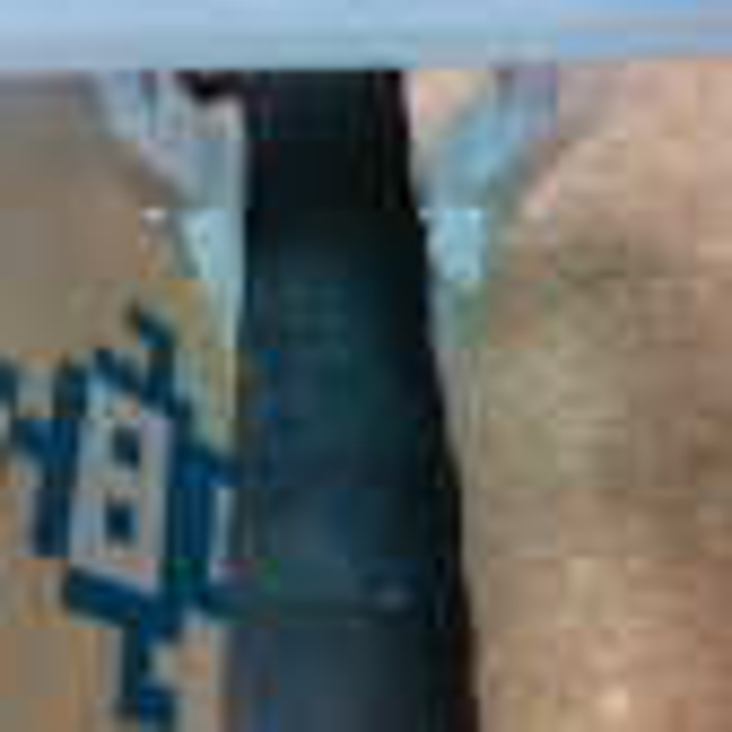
what depth is the tan drawer located at (588, 440) at
Answer: 10.2 inches
How far is the point at (666, 562) from where the picture was taken?
Answer: 9.3 inches
How far off is the point at (544, 379) from whoever took this picture?
Answer: 10.8 inches
Measure the straight-line distance from the point at (666, 562) to the point at (684, 91).
Answer: 6.1 inches
